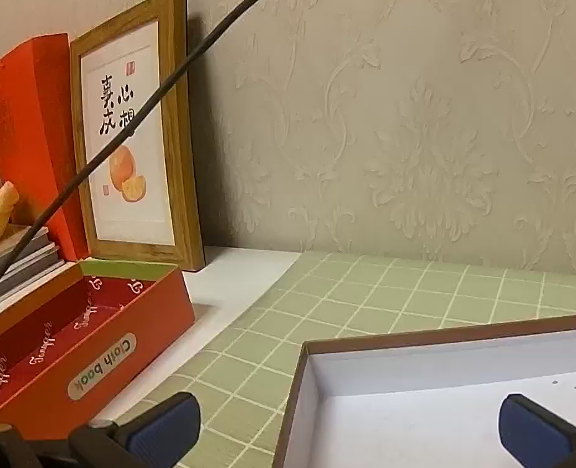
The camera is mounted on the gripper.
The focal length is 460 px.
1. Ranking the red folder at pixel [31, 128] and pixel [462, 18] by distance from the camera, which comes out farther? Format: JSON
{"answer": "red folder at pixel [31, 128]"}
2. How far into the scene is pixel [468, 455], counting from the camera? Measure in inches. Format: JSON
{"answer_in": 8.7}
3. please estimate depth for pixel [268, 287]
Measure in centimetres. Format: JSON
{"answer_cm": 47.8}
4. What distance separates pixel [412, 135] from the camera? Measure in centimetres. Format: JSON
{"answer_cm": 45.0}
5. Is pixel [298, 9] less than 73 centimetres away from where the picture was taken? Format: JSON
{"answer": true}
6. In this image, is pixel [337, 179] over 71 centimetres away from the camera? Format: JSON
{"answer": false}
